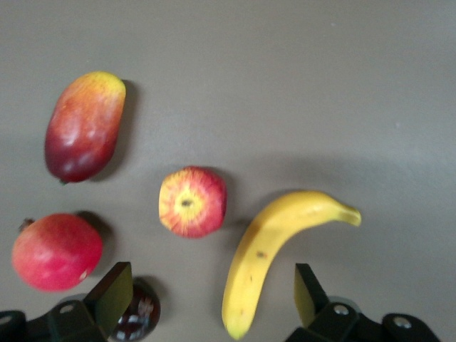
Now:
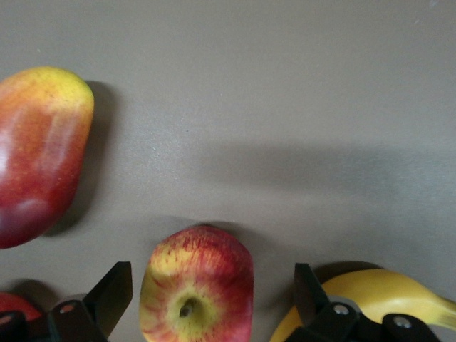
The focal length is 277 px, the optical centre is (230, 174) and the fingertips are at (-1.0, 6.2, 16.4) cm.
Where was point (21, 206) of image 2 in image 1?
[84, 155]
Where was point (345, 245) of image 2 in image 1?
[287, 178]
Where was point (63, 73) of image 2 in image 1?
[109, 75]
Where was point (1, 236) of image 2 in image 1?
[71, 174]
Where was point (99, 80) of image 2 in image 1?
[127, 78]
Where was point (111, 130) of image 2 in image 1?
[135, 110]
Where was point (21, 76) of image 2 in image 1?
[86, 77]
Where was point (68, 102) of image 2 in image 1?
[112, 92]
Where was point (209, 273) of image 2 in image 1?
[197, 181]
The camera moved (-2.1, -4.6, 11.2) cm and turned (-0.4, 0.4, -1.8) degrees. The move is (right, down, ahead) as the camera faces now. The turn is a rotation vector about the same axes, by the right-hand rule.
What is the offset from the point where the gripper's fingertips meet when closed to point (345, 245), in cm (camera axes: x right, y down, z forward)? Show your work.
Same point in image 1: (287, 178)
Lens distortion: small
Corrected for the turn = (287, 178) rotated by (0.4, -0.4, 1.8) degrees = (285, 178)
Shift in y = 178 - 245 = -67 px
Pixels from centre = 178 - 174 = 4 px
Depth = (focal length * move down - pixels from centre * move ahead) / shift = (277 * (-4.6) - 4 * 11.2) / (-67) = (-1274.2 - 44.8) / (-67) = -1319 / (-67) = 19.7 cm
Right of the camera = (x - centre x) * depth / focal length = (345 - 230) * 19.7 / 277 = 8.2 cm
Down from the camera = (y - centre y) * depth / focal length = (245 - 174) * 19.7 / 277 = 5.0 cm
Offset = (right, down, depth) - fingertips = (8.2, 5.0, 19.7) - (-1.0, 6.2, 16.4) = (9.2, -1.2, 3.3) cm
Between the fingers? no
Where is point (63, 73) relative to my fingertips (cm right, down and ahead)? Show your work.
Same point in image 1: (109, 75)
Lens distortion: small
Corrected for the turn = (109, 75) rotated by (0.4, -0.4, 1.8) degrees = (110, 69)
Shift in x = 110 - 63 = 47 px
Pixels from centre = 110 - 230 = -120 px
Depth = (focal length * move right - pixels from centre * move ahead) / shift = (277 * (-2.1) - (-120) * 11.2) / 47 = (-581.7 - (-1344)) / 47 = 762.3 / 47 = 16.2 cm
Right of the camera = (x - centre x) * depth / focal length = (63 - 230) * 16.2 / 277 = -9.8 cm
Down from the camera = (y - centre y) * depth / focal length = (73 - 174) * 16.2 / 277 = -5.9 cm
Offset = (right, down, depth) - fingertips = (-9.8, -5.9, 16.2) - (-1.0, 6.2, 16.4) = (-8.8, -12.1, -0.2) cm
Between the fingers? no
